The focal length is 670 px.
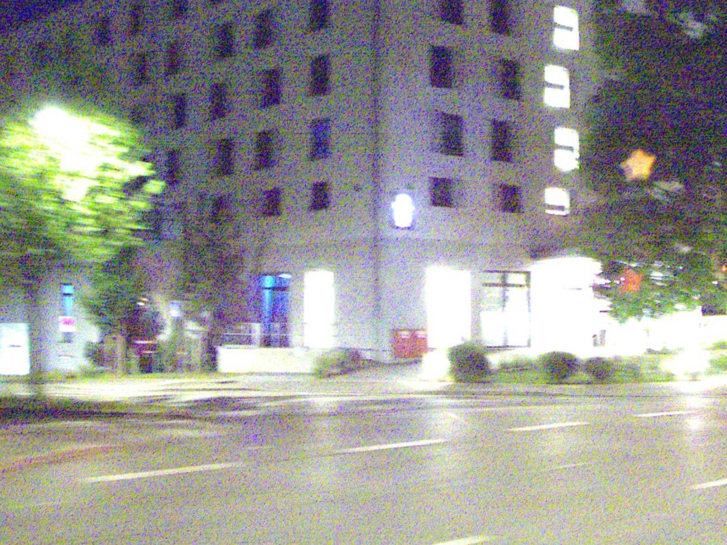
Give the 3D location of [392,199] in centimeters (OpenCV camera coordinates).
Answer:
(121, -295, 2878)

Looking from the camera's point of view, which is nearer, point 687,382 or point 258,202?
point 687,382

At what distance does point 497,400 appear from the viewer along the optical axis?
1333 centimetres

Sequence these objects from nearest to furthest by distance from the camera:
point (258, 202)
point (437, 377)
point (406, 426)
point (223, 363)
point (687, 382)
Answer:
point (406, 426) → point (687, 382) → point (437, 377) → point (223, 363) → point (258, 202)

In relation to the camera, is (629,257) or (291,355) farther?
(291,355)

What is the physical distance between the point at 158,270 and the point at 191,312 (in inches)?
663

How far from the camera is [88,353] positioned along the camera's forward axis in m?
39.1

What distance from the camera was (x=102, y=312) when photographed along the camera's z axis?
32061 millimetres

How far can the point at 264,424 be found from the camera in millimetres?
10337

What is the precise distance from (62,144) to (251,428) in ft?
36.1

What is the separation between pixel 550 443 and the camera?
8185 millimetres

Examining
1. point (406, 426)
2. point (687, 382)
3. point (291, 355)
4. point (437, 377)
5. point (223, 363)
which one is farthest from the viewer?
point (223, 363)

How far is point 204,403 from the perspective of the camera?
47.7 feet

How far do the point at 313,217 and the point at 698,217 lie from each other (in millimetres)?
17266

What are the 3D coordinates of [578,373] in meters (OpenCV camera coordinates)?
(6.31, 2.88, 20.01)

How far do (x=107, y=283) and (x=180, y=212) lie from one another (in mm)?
4952

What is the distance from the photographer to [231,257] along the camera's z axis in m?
29.3

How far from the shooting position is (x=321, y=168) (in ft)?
99.9

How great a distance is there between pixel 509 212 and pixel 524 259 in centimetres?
228

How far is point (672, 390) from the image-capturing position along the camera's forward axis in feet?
53.9

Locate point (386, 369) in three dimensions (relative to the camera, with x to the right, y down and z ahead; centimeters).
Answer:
(82, 336, 2410)

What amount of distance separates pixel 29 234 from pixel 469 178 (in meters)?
19.8

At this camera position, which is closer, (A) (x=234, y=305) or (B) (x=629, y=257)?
(B) (x=629, y=257)
